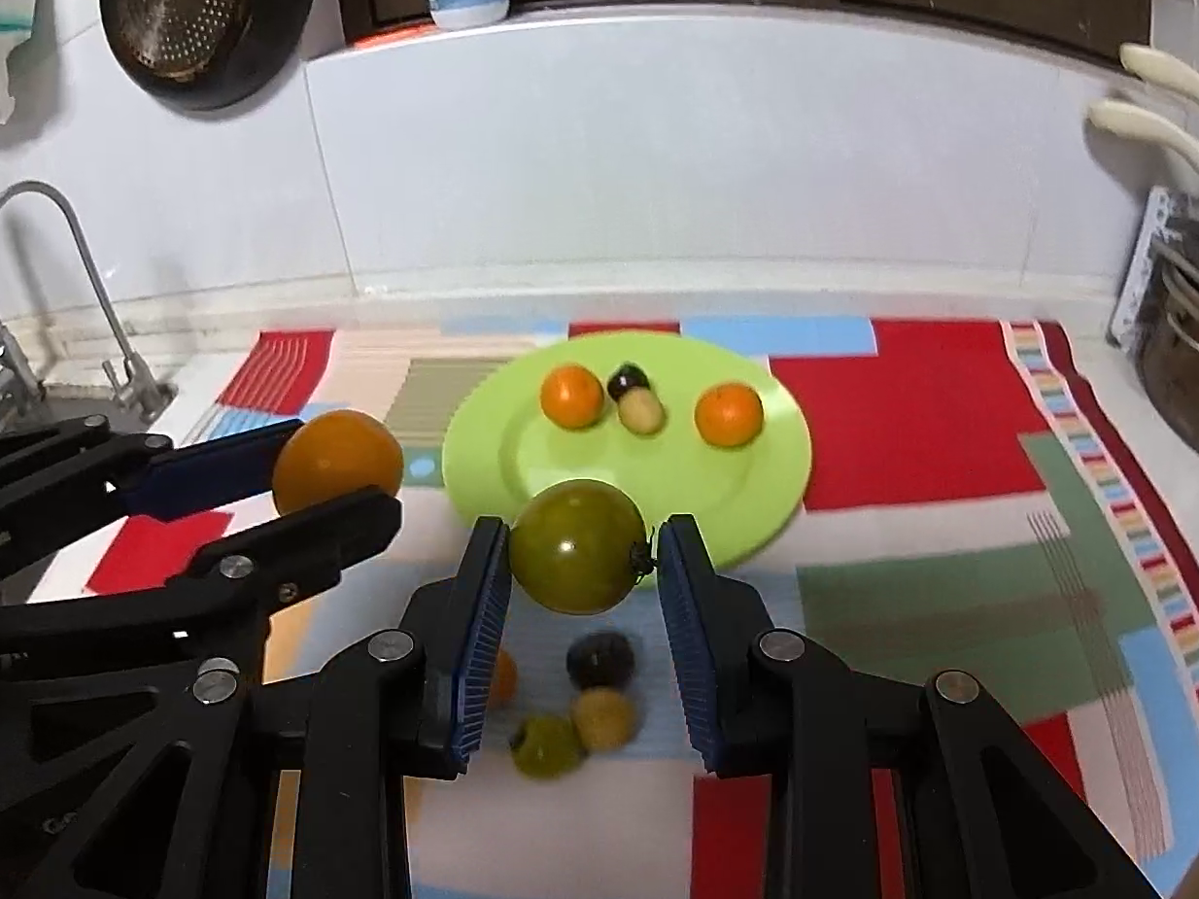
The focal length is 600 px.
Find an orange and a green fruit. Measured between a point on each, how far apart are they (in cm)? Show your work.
Orange: pixel (340, 451), depth ≈ 14.2 cm
Green fruit: pixel (577, 543), depth ≈ 10.6 cm
Gap across the image ≈ 6.2 cm
Depth gap = 14.2 - 10.6 = 3.6 cm
Total distance = sqrt(gap across the image^2 + depth gap^2) = sqrt(6.2^2 + 3.6^2) = 7.2 cm
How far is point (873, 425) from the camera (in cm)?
36.7
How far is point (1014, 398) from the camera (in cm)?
37.0
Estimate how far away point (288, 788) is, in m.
0.196
